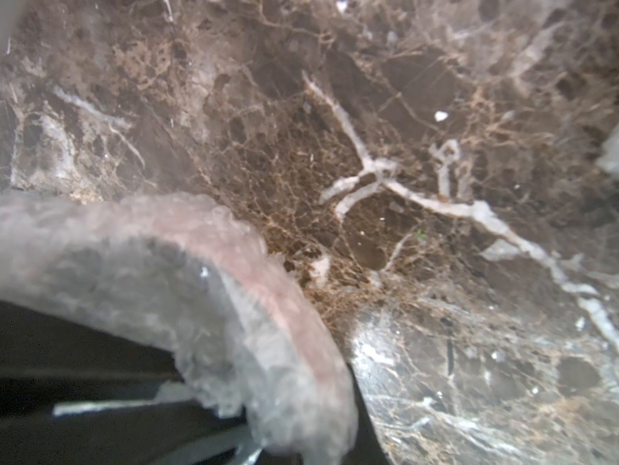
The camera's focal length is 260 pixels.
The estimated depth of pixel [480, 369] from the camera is 11.2 cm.
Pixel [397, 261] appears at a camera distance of 11.2 cm.
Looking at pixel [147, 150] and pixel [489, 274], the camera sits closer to pixel [489, 274].
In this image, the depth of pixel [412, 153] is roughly 10.3 cm.
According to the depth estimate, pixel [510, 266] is 10.2 cm from the camera.
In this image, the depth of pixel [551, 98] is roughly 8.9 cm.
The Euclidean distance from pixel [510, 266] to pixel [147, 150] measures 17.1 cm.
